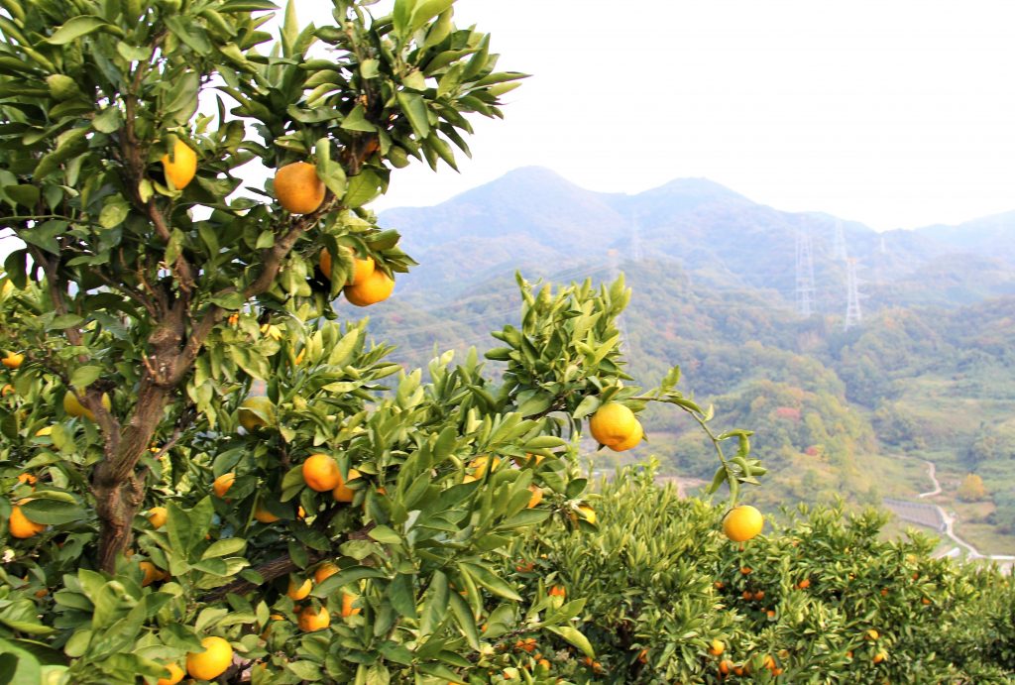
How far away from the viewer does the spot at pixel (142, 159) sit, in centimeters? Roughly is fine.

108

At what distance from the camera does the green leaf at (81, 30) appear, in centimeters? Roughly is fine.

107

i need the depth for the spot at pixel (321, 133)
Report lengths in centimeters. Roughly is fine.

108

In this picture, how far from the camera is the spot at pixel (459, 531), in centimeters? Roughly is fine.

108

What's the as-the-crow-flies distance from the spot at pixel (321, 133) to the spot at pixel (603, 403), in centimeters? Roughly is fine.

49

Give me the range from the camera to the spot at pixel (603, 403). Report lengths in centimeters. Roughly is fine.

111

